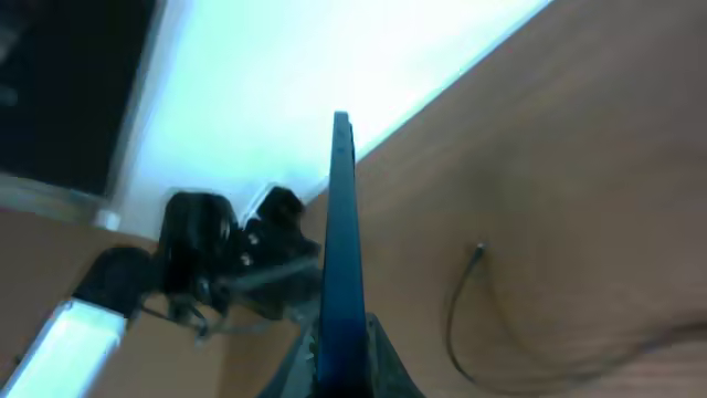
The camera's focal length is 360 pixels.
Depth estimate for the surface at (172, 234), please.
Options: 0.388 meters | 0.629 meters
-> 0.388 meters
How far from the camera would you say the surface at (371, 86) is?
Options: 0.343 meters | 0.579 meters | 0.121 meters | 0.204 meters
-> 0.579 meters
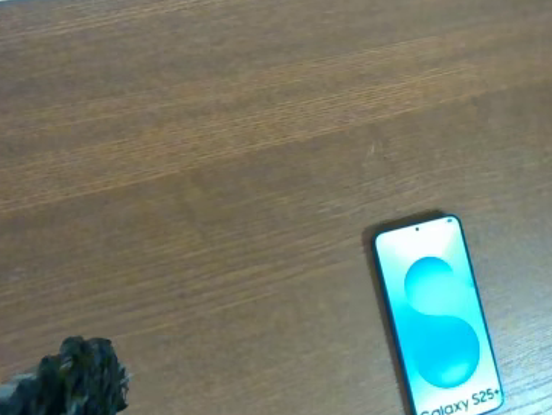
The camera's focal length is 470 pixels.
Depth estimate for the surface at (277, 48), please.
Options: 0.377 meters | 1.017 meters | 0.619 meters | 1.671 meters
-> 0.377 meters
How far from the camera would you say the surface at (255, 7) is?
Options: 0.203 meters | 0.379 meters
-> 0.379 meters
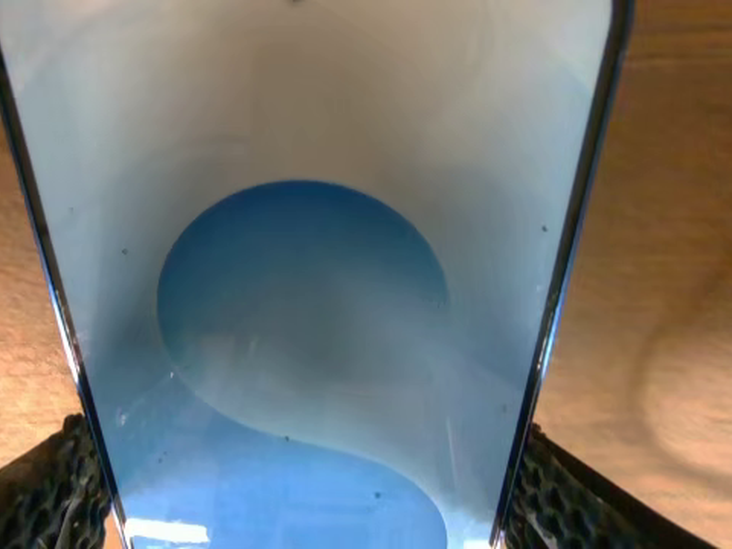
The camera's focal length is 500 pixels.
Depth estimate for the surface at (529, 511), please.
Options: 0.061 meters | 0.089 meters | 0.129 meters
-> 0.089 meters
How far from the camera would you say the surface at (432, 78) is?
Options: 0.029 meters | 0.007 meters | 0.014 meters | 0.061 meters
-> 0.061 meters
